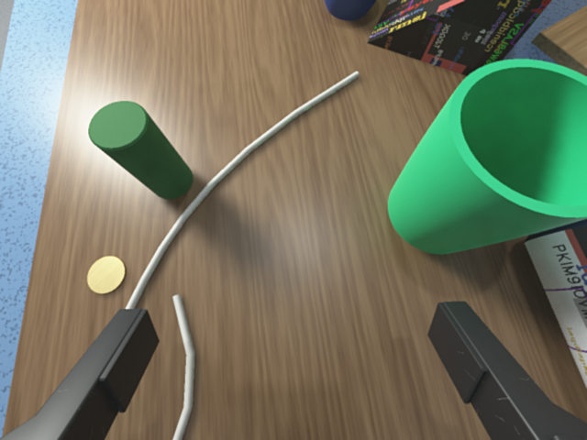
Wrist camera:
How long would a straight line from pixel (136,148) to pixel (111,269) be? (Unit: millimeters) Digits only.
81
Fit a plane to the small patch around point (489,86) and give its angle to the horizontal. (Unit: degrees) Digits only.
89
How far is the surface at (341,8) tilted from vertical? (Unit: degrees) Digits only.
19
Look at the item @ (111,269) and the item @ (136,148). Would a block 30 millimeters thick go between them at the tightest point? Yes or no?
Yes
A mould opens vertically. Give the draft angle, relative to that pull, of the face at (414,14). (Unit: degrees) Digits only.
49
